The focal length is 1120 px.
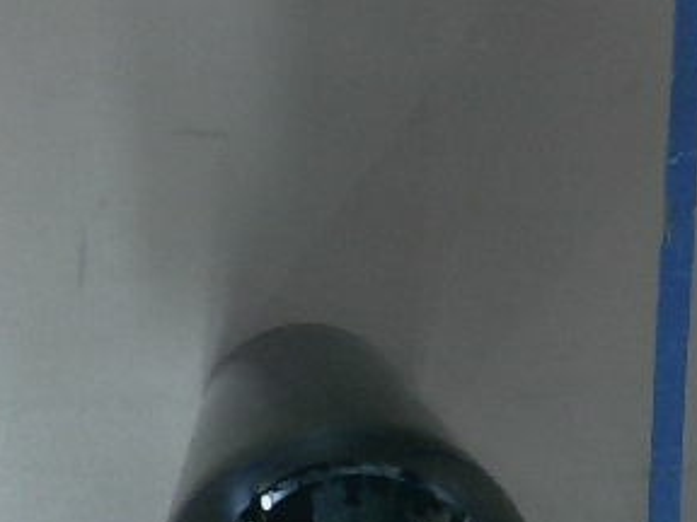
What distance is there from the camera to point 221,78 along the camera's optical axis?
1.100ft

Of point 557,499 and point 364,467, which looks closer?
point 364,467

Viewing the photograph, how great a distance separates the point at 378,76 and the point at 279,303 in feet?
0.243

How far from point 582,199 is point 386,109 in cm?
6.6

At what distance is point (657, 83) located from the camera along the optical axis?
1.143ft

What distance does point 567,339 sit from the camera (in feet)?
1.155

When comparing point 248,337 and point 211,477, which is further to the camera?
point 248,337

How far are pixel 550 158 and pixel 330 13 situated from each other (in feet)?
0.260

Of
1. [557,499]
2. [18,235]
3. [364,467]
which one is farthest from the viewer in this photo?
[557,499]

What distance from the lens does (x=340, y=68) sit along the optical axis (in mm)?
339

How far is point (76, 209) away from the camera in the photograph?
334 millimetres

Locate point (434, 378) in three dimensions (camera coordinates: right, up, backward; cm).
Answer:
(2.7, -3.7, -34.9)

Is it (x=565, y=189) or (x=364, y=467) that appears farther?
(x=565, y=189)

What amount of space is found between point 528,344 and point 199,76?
0.130 metres

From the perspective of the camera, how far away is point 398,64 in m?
0.340

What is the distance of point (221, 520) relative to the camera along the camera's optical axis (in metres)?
0.187

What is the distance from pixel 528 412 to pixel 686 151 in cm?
9.2

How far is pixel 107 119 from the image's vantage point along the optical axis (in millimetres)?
333

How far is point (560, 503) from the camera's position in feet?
1.168

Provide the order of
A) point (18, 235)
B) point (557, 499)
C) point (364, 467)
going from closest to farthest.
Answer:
point (364, 467), point (18, 235), point (557, 499)

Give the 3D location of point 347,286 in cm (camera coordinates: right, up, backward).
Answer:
(-0.1, -0.8, -34.4)

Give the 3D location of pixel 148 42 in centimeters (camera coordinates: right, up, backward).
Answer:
(-5.9, 6.5, -33.2)

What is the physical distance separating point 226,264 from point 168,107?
50 mm
